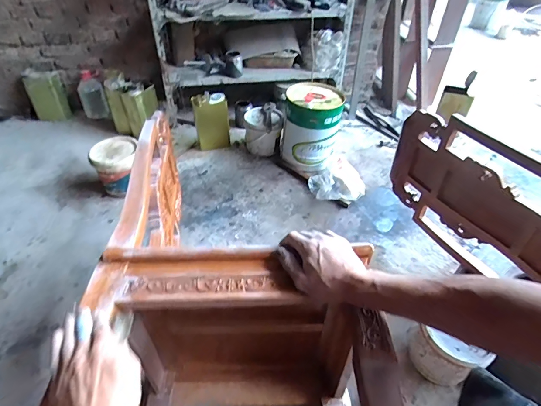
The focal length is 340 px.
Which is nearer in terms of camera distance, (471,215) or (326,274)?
(326,274)

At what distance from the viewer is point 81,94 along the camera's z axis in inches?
74.41

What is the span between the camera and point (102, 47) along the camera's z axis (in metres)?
1.801

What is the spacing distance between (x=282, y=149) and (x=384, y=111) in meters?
0.750

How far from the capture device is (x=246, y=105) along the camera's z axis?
73.18 inches

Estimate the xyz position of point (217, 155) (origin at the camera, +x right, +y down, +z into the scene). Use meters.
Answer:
(-0.265, -0.235, 1.709)

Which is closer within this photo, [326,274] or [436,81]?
[326,274]

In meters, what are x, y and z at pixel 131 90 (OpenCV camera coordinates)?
(-0.669, -0.539, 1.656)

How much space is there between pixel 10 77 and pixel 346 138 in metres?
1.795

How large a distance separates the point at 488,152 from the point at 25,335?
1414 mm

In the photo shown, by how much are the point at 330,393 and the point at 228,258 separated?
16.37 inches

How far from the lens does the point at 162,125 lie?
953 mm

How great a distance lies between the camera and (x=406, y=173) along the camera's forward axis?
1.211 metres

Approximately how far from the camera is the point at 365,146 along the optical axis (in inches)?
71.52

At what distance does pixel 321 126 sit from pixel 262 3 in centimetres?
67.4

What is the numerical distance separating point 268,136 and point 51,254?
0.981 m

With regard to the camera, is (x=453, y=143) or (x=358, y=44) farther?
(x=358, y=44)

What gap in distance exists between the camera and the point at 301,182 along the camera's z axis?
1.563 meters

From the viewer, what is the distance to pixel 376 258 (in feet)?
4.278

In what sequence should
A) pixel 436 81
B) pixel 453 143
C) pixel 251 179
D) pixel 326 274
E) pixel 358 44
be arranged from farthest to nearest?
pixel 436 81 → pixel 358 44 → pixel 251 179 → pixel 453 143 → pixel 326 274

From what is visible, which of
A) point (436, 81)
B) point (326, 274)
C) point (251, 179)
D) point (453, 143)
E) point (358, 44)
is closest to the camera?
point (326, 274)

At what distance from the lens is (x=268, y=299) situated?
0.483 meters

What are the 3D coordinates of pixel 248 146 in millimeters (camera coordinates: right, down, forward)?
(-107, -279, 1716)
